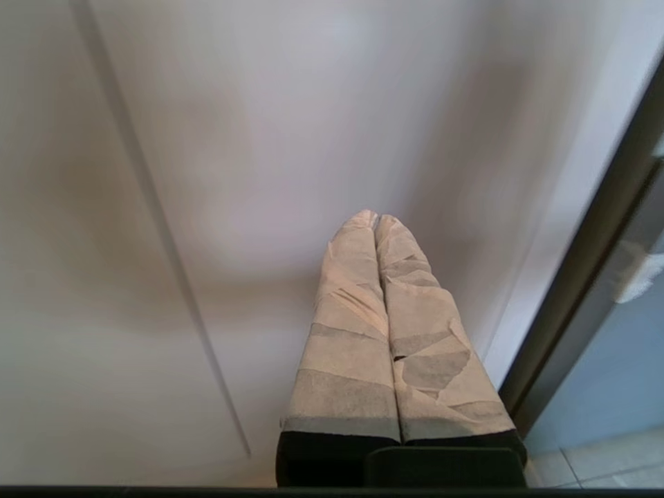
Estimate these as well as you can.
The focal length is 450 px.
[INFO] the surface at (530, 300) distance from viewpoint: 70.7 cm
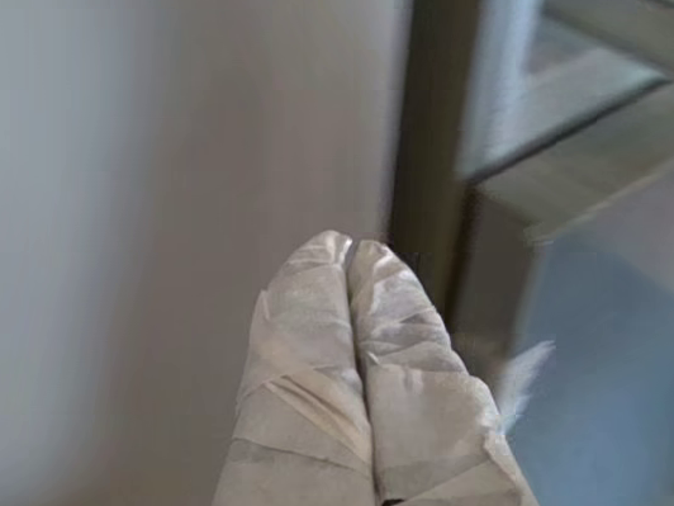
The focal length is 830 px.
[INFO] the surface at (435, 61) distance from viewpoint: 46.3 cm
